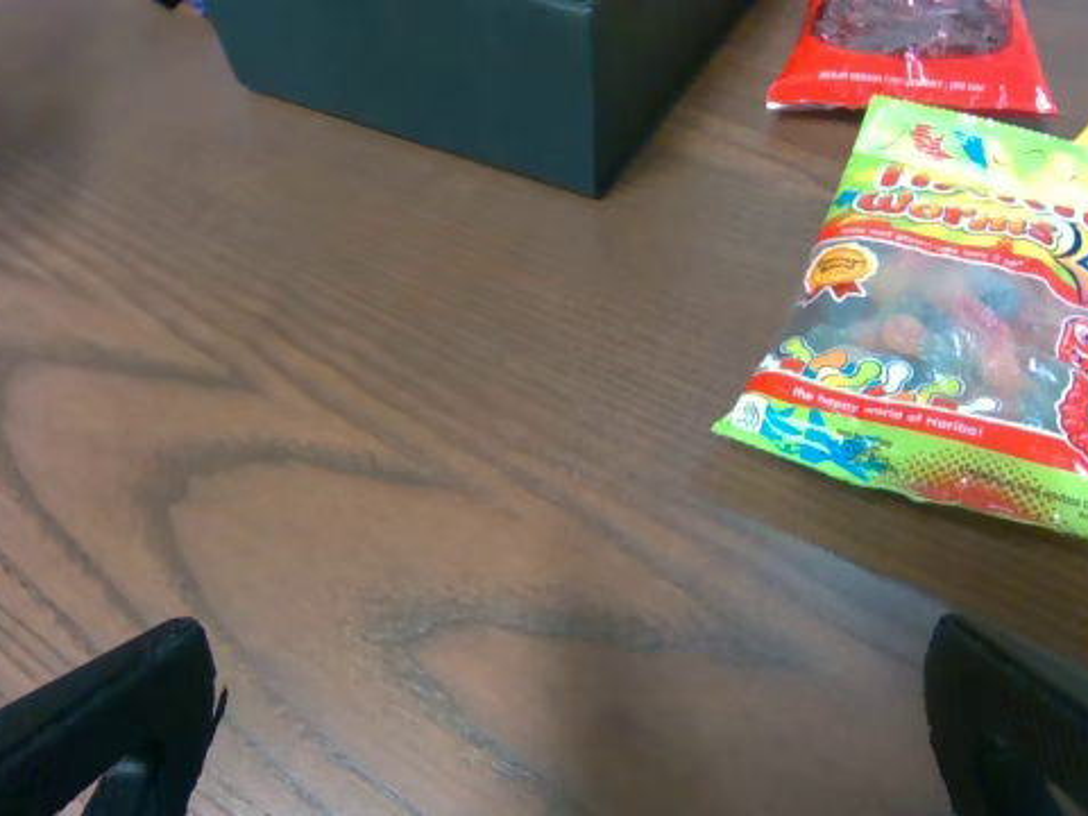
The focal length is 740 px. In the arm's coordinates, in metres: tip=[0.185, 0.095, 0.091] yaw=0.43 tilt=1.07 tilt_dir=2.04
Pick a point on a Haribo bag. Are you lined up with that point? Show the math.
Haribo bag: at (944, 53)
Spot straight below the gripper: (588, 801)
Error right in the image ≈ 0.153 m
Error up in the image ≈ 0.269 m
Image right, in the arm's axes = (cos(yaw), sin(yaw)) = (cos(0.43), sin(0.43)) = (0.909, 0.417)
Image up, in the arm's axes = (-sin(yaw), cos(yaw)) = (-0.417, 0.909)
Move = error right × image right + error up × image up = 0.153 × (0.909, 0.417) + 0.269 × (-0.417, 0.909) = (0.027, 0.308) m
Goal = tip + move = (0.185, 0.095) + (0.027, 0.308) = (0.212, 0.403) m
Length of the move = √(0.027² + 0.308²) = 0.309 m
Lined up (within 0.02 m)? 0.309 ≥ 0.02, so no
